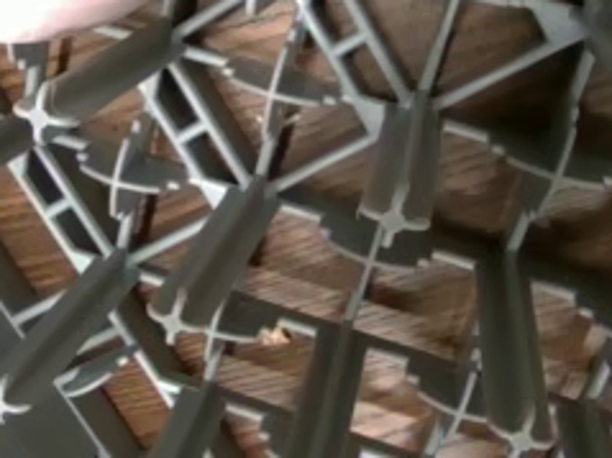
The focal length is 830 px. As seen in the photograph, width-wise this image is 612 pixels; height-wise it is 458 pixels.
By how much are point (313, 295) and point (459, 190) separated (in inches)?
2.24

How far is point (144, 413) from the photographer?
294mm

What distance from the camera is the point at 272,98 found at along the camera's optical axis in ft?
0.735

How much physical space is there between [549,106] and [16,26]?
0.461 ft

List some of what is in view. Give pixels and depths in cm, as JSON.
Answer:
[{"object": "grey plastic dish rack", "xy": [498, 282], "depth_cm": 22.9}]

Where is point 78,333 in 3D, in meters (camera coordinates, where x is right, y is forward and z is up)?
(-0.062, 0.222, -0.028)

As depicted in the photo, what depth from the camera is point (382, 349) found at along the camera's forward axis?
0.265m

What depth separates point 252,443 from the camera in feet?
0.964

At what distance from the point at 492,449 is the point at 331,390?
0.077m

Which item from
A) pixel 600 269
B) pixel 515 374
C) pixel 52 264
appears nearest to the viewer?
pixel 515 374

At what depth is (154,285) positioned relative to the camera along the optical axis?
0.266 m

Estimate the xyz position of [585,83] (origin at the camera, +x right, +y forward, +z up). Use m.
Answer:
(0.071, 0.220, 0.038)

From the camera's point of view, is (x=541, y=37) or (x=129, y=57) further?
(x=541, y=37)

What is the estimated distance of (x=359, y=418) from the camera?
0.282 meters

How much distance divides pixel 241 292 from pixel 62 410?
74mm

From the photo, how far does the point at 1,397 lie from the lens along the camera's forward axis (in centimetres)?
19.0

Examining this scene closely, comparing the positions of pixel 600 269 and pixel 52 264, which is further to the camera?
pixel 52 264

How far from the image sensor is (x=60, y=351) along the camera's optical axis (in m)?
0.212
